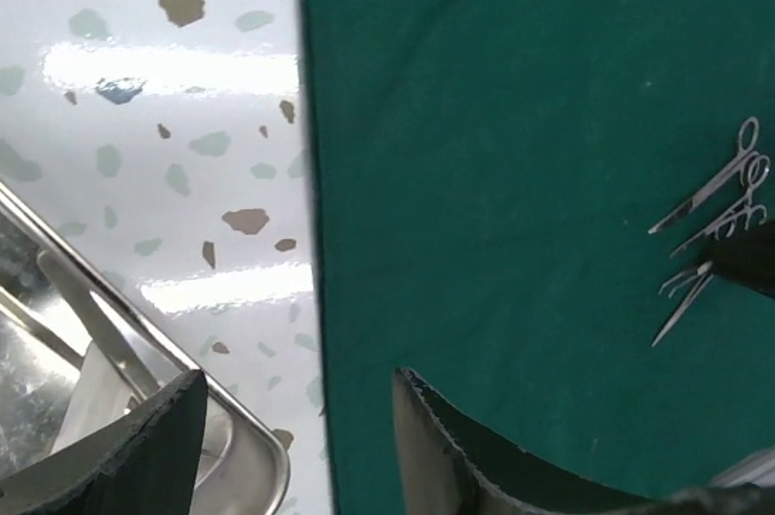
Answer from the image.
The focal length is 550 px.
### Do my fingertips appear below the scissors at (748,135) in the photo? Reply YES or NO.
YES

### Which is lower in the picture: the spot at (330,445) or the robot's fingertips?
the spot at (330,445)

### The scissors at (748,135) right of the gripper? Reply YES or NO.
YES

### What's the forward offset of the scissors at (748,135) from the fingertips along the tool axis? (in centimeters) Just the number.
28.2

